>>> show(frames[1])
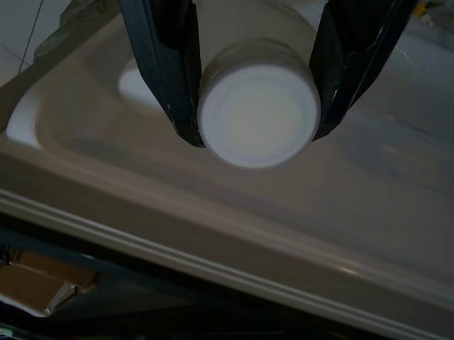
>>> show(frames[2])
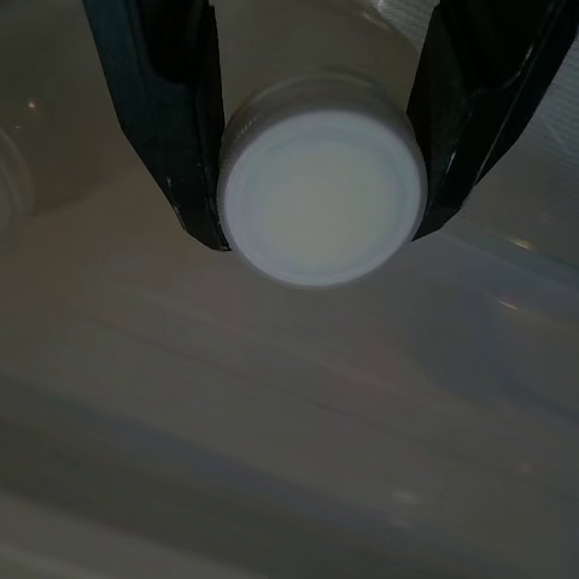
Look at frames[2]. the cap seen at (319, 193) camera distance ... 77 millimeters.
